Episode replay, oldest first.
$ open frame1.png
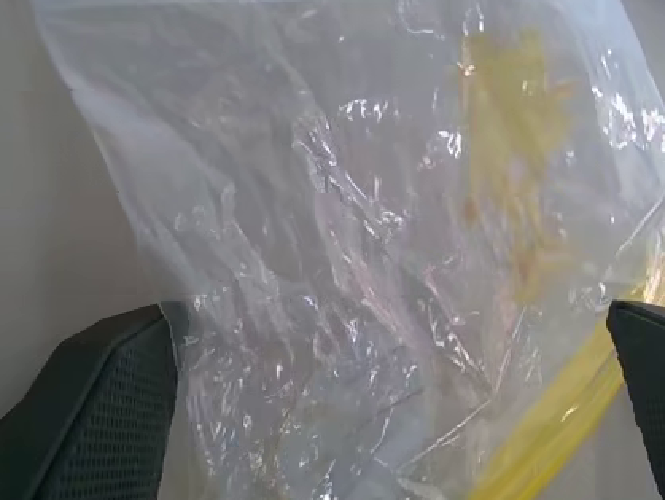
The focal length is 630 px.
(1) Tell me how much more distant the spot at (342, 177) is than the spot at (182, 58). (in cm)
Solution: 2.2 centimeters
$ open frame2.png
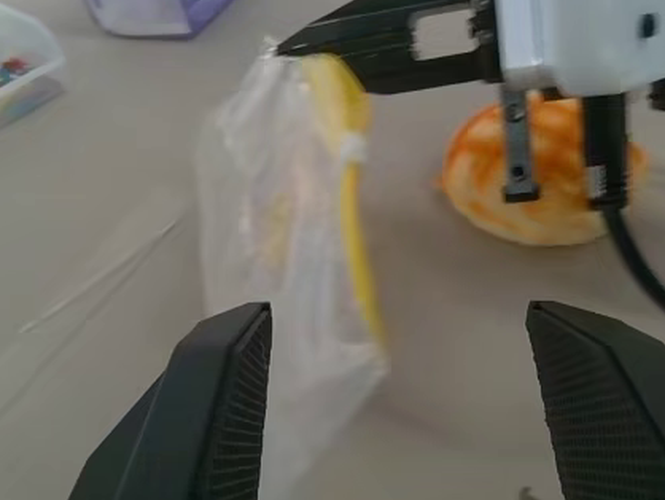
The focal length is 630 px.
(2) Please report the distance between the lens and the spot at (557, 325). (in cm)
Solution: 9.2 centimeters
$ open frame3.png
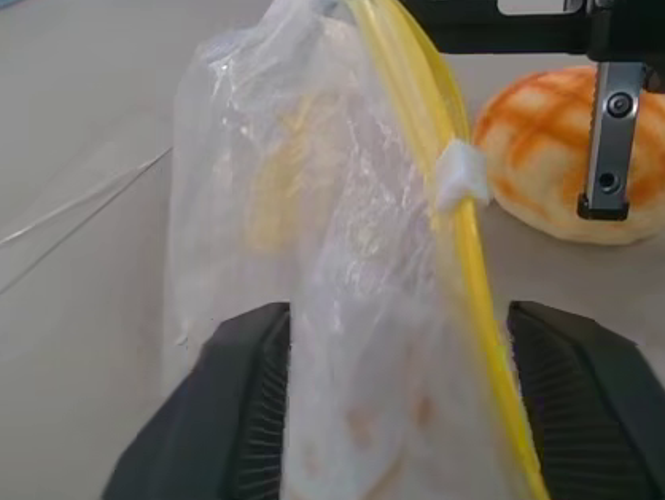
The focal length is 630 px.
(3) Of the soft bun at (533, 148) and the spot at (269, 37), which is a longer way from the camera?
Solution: the soft bun at (533, 148)
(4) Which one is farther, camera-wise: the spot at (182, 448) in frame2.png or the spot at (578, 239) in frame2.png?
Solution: the spot at (578, 239) in frame2.png
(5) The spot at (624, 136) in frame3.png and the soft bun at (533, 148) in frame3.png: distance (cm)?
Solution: 9.9 centimeters
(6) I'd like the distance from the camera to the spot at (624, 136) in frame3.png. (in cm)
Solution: 15.0 centimeters
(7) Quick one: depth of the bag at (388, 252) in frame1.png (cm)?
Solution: 12.4 centimeters
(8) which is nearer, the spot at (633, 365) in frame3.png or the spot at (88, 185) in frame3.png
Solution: the spot at (633, 365) in frame3.png
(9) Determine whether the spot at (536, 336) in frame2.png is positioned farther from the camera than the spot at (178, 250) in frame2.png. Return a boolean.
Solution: false
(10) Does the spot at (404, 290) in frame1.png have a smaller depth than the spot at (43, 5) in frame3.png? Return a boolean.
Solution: true
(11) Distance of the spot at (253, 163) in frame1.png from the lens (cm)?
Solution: 10.4 centimeters
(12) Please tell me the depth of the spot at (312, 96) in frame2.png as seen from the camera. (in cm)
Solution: 20.6 centimeters
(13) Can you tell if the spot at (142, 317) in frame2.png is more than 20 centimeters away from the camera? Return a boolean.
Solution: true
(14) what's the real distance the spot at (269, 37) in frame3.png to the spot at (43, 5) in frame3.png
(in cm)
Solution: 28.4 centimeters
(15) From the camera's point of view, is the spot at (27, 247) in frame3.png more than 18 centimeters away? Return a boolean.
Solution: true
